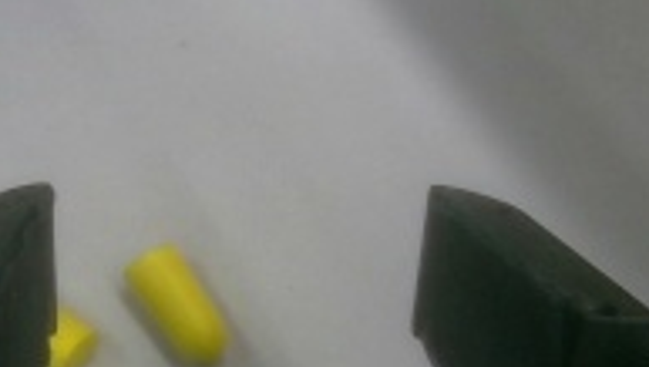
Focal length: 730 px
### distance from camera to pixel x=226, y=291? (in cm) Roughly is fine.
Looks like 16 cm.

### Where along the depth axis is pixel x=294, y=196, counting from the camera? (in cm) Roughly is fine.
It's about 17 cm away.

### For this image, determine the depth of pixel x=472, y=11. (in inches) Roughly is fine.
8 in from the camera.

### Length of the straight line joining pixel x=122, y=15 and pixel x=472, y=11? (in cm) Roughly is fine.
It comes to 9 cm.

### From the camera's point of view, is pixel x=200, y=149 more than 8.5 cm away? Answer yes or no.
Yes.

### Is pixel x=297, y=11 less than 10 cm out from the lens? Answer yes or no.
No.

